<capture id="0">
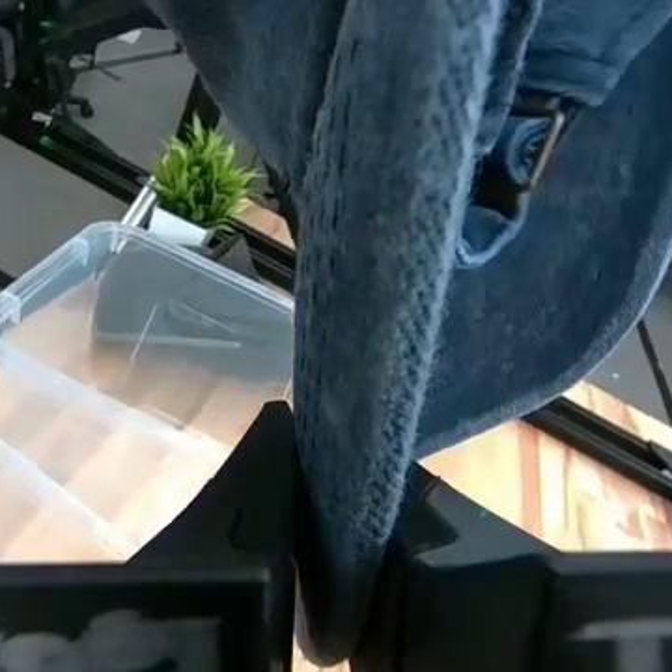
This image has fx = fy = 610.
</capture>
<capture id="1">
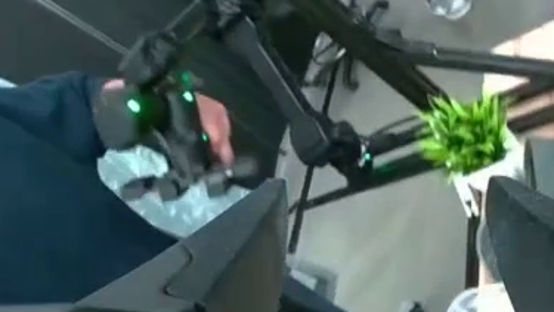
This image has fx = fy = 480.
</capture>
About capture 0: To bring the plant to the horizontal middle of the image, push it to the right.
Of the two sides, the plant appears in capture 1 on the right.
